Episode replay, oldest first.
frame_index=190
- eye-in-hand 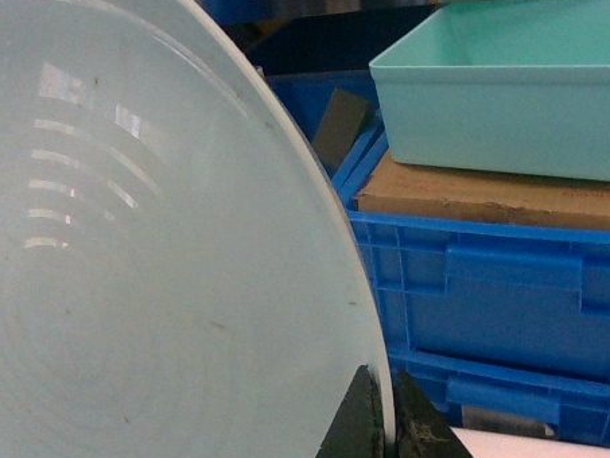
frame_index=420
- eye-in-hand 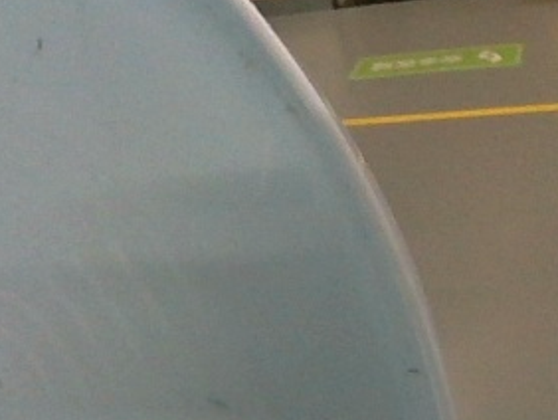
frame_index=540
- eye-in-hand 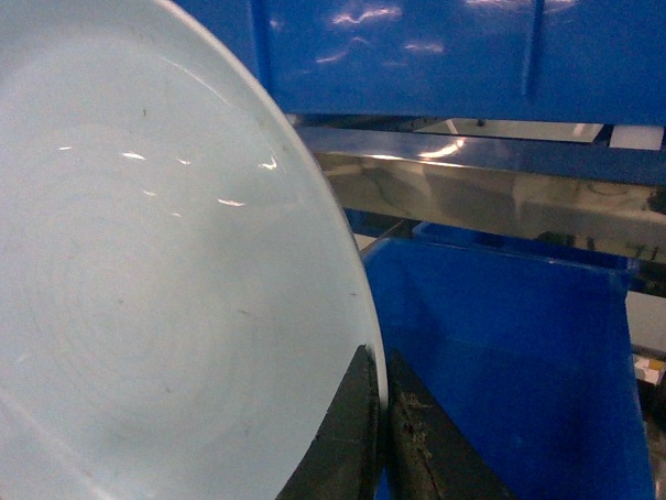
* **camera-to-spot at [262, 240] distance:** 10.3 centimetres
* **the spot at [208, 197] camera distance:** 10.6 centimetres
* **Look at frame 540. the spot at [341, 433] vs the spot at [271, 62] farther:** the spot at [271, 62]
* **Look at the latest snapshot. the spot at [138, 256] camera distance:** 12.3 centimetres
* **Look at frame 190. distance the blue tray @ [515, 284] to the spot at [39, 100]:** 40.0 centimetres
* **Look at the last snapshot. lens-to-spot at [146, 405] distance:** 13.8 centimetres
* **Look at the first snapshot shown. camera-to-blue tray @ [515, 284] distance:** 43.9 centimetres
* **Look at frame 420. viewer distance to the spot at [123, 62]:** 11.0 centimetres
